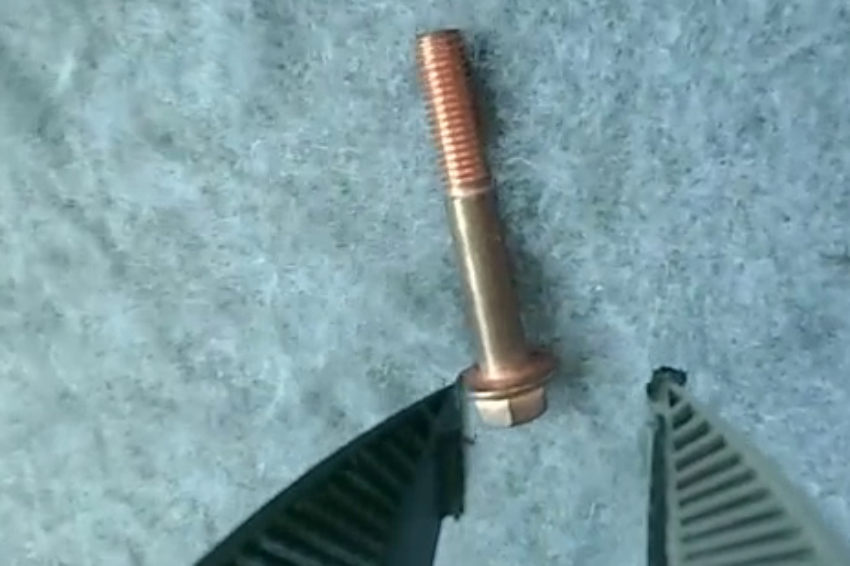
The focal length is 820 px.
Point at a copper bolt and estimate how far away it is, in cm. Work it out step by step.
Location: (506, 383)
Endpoints: (462, 40), (515, 423)
Apparent size = √((515 − 462)² + (423 − 40)²) = 387 px
Physical size ≈ 7.2 cm
Distance = focal length × physical size ÷ apparent size = 820 × 7.2 ÷ 387 = 15.3 cm
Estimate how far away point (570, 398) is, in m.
0.17
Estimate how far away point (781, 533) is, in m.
0.09
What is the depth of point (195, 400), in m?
0.19
